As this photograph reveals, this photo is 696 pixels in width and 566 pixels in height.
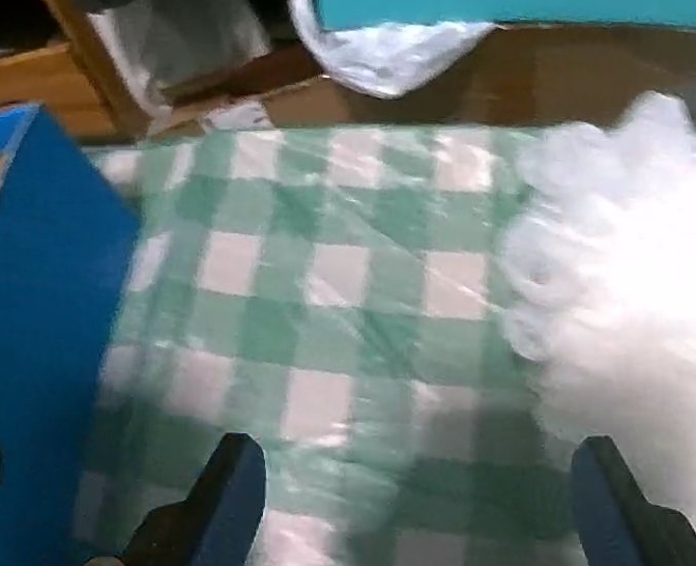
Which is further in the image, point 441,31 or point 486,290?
point 441,31

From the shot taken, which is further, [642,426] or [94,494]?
[94,494]

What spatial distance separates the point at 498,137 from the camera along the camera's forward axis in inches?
12.97

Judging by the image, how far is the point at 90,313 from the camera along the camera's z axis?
1.062 ft

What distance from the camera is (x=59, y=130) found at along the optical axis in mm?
302

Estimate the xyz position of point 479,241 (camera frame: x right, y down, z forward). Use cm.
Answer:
(6.6, -2.1, 32.0)

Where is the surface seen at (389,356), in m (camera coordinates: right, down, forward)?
(0.020, 0.035, 0.304)

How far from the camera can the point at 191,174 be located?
1.195 ft

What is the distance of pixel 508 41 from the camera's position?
1.625 ft

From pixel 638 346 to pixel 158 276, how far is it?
24.6 cm

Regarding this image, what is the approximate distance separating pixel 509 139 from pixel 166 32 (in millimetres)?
598

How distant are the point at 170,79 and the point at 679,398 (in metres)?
0.785

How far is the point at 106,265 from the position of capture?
34.1 centimetres

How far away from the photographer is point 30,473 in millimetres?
265

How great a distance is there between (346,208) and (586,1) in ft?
0.911

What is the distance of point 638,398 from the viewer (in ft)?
0.610

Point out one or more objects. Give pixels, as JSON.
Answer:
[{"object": "white mesh bath puff", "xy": [695, 326]}]

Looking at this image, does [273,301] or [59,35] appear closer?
[273,301]
